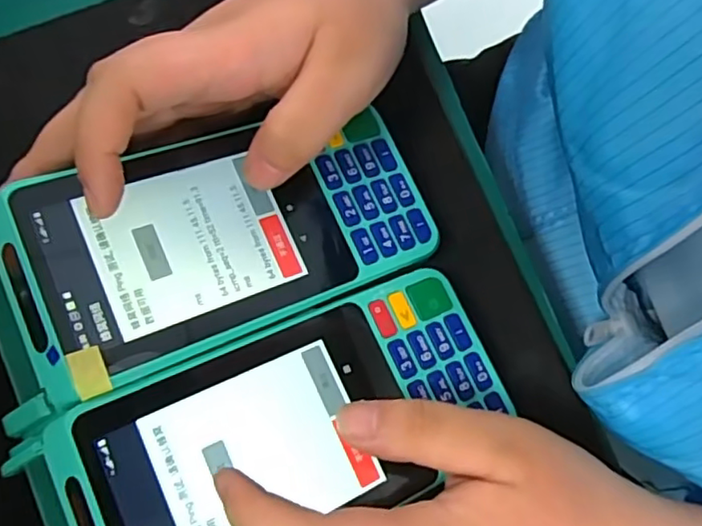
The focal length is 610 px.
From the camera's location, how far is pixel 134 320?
0.640 ft

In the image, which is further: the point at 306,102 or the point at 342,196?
the point at 342,196

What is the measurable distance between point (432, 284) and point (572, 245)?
121mm

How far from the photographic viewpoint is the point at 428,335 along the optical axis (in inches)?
8.82

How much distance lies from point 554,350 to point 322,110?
141 mm

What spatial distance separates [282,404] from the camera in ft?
0.67

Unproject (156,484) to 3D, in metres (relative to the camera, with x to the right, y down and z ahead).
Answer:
(-0.058, 0.067, 0.183)

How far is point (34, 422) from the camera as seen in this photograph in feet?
0.65

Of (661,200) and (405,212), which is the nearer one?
(661,200)

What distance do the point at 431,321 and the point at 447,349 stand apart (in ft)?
0.04

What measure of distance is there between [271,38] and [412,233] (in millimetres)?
88

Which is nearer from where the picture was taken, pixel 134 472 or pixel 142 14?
pixel 134 472

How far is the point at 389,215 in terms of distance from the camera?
0.23 metres

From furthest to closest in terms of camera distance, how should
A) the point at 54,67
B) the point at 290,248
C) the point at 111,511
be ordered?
1. the point at 54,67
2. the point at 290,248
3. the point at 111,511

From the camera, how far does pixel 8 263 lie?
0.19 metres

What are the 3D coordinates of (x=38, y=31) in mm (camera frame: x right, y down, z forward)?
(-139, -103, 272)

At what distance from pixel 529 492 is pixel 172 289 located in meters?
0.13

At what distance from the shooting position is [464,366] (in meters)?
0.23

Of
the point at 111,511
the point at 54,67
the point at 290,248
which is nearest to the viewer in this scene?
the point at 111,511

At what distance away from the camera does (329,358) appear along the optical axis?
8.36 inches

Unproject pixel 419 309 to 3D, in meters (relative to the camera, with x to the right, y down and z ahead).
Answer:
(0.025, 0.017, 0.226)

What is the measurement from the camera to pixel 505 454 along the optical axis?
0.18 metres
